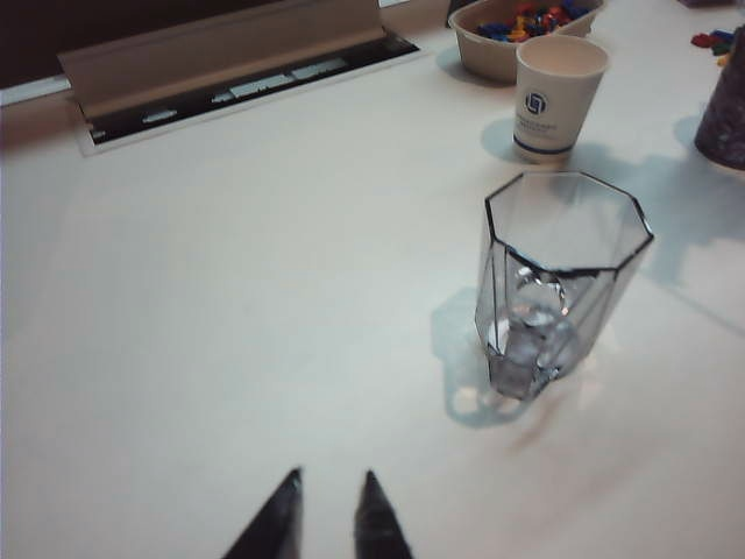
the white paper cup L/R - right
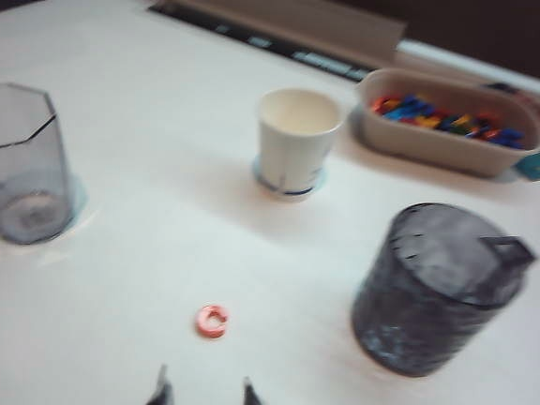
the white paper cup L/R - right
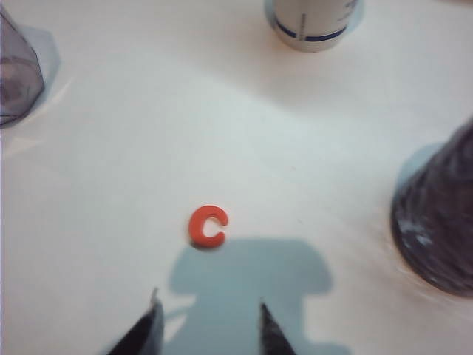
the white paper cup L/R - right
